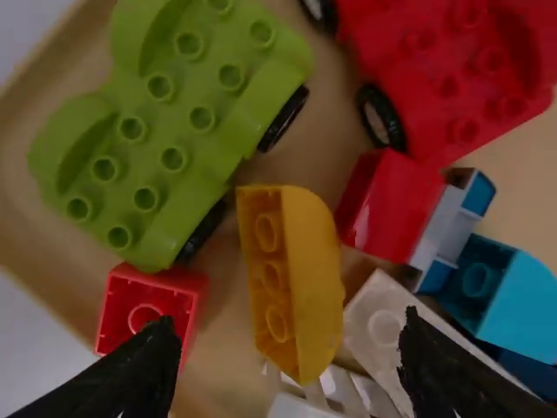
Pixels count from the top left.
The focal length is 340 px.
How wide is the yellow curved block located at (300, 279), for grasping purposes? Answer in mm. Roughly is fine.
32 mm
how long the yellow curved block located at (300, 279) in real life
Answer in mm. Roughly is fine.
62 mm
Between the small red block located at (148, 310) and the yellow curved block located at (300, 279), which is further from where the shot was taken?
the small red block
